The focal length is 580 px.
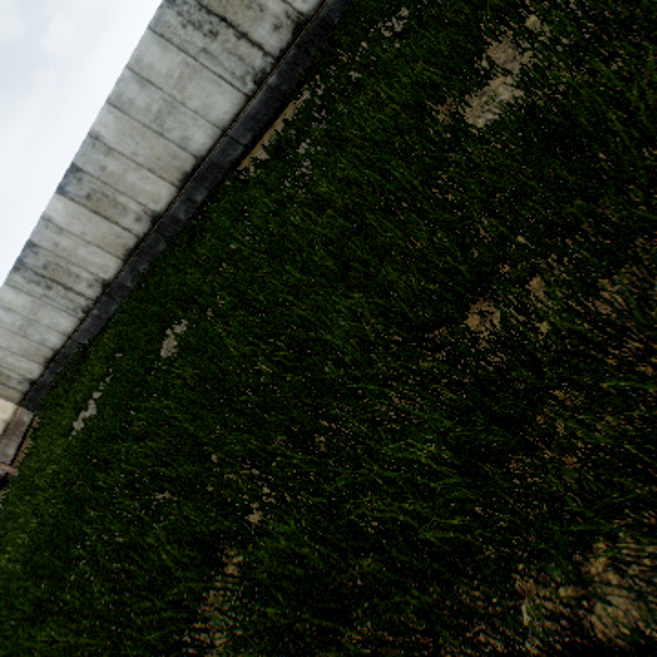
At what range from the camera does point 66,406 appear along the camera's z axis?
18.4m

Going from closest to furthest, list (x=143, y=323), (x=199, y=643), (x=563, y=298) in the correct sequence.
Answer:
1. (x=563, y=298)
2. (x=199, y=643)
3. (x=143, y=323)

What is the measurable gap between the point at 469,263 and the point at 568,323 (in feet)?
5.89

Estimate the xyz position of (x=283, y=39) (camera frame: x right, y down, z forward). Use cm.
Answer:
(-107, -683, 1301)

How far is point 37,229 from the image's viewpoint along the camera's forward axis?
1754 cm

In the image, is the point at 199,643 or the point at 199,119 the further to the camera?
the point at 199,119

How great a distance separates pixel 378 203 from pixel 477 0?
10.1ft

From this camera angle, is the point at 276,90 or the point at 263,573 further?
the point at 276,90

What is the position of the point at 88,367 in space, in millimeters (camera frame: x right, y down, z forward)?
(-7395, 1143, 17711)

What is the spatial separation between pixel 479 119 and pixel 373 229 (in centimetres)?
171

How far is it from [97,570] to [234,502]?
3420mm

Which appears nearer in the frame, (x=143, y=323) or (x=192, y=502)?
(x=192, y=502)

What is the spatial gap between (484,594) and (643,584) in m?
0.90

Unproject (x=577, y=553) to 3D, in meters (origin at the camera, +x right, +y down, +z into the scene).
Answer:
(1.33, 1.19, 3.42)

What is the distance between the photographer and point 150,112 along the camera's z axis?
1448cm

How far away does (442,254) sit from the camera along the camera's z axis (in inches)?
209

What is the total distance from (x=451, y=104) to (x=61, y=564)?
33.4 ft

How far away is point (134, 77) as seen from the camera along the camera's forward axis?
542 inches

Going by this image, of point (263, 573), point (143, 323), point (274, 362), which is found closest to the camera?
point (263, 573)

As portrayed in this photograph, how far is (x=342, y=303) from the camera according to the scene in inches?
256

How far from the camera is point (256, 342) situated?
745cm

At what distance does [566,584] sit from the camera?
3485mm

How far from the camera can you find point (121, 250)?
1814 cm
